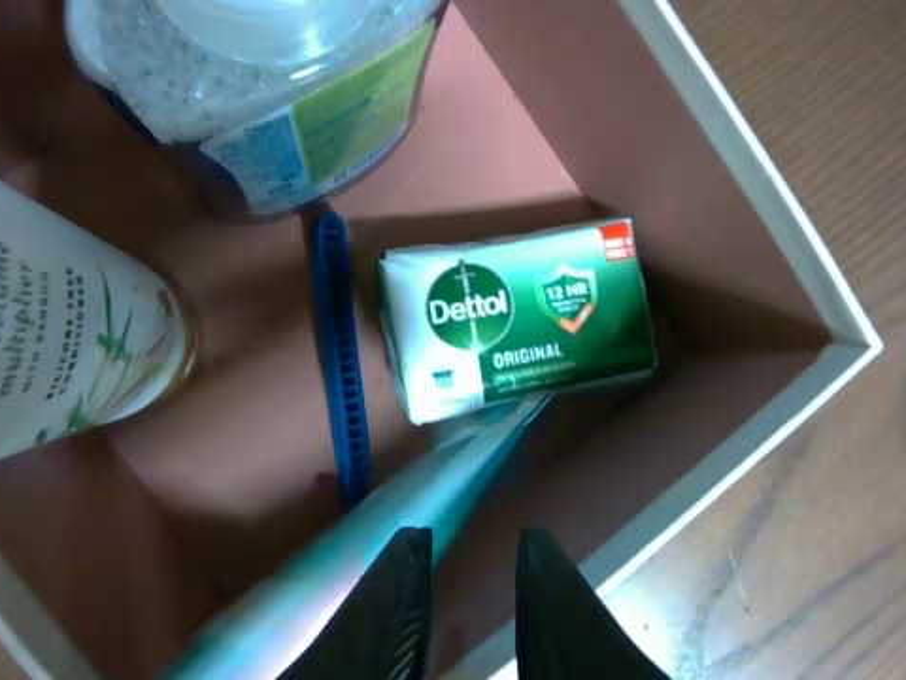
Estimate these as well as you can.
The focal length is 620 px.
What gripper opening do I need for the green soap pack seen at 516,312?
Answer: 4.9 centimeters.
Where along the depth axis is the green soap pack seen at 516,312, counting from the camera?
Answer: 19.7 centimeters.
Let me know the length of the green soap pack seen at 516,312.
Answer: 8.7 centimeters.
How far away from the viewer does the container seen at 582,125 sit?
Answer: 19.9 centimeters.
